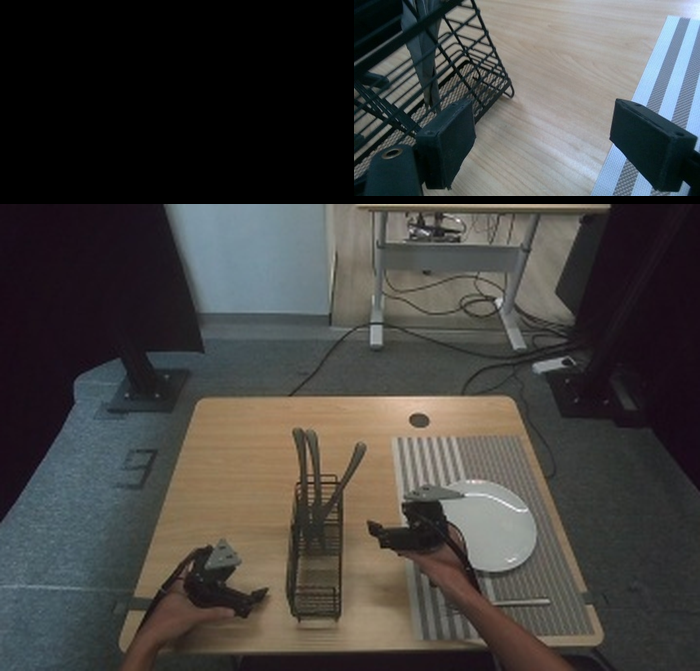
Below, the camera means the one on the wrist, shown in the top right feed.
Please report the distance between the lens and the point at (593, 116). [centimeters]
18.3 centimeters
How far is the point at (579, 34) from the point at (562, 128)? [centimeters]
15.7 centimeters
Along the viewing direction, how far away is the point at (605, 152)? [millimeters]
160 millimeters
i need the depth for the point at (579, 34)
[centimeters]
26.5 centimeters
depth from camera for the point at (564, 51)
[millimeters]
249 millimeters
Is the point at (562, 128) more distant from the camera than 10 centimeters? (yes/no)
Yes
